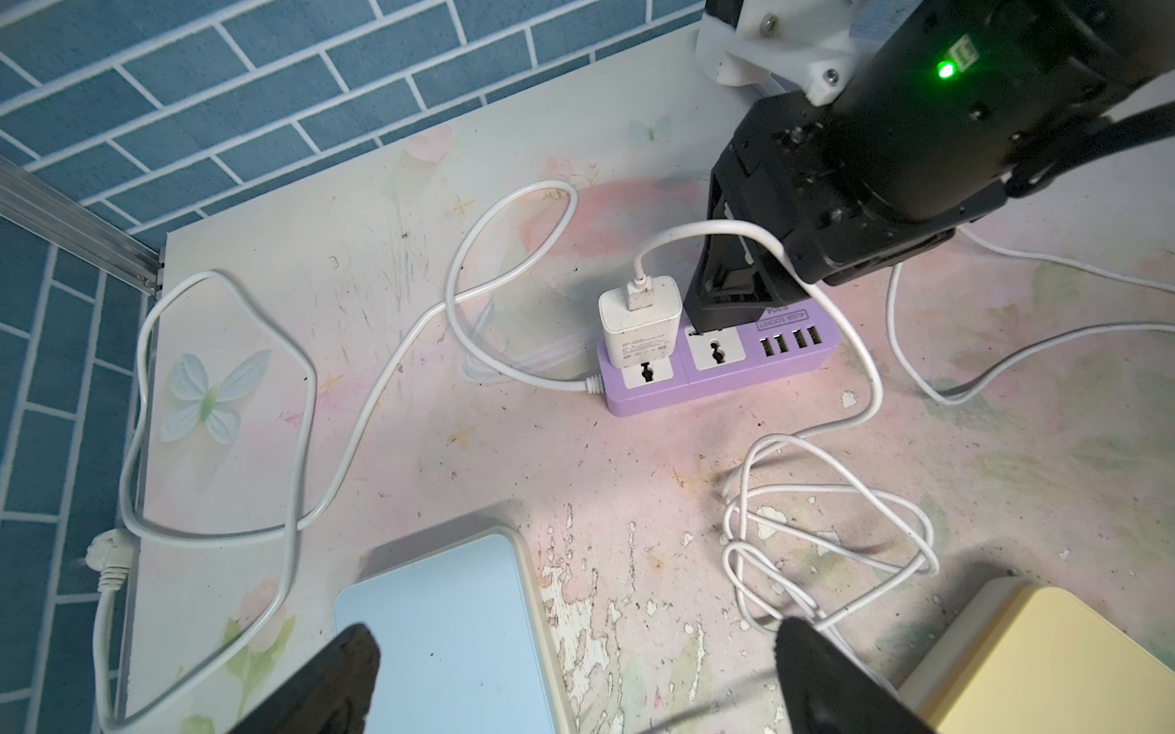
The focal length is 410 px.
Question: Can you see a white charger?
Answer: yes

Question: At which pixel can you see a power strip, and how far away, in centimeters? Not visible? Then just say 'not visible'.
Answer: <718, 381>, 27.5 centimetres

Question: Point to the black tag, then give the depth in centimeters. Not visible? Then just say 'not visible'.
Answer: not visible

